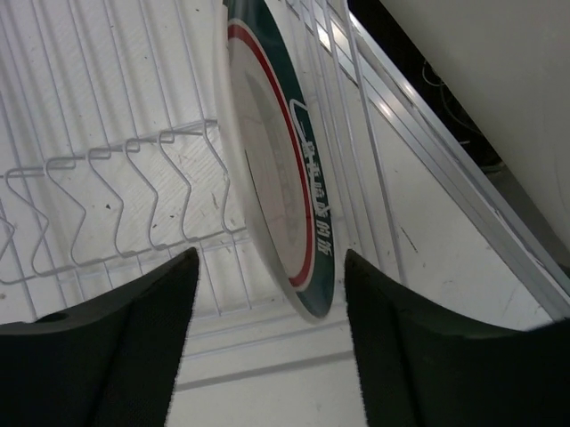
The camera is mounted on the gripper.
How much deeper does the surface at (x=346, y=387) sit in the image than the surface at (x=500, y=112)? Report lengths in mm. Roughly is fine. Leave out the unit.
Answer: 68
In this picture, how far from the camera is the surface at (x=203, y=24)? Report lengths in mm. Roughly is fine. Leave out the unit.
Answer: 303
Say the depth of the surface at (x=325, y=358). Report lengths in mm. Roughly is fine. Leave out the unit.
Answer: 348
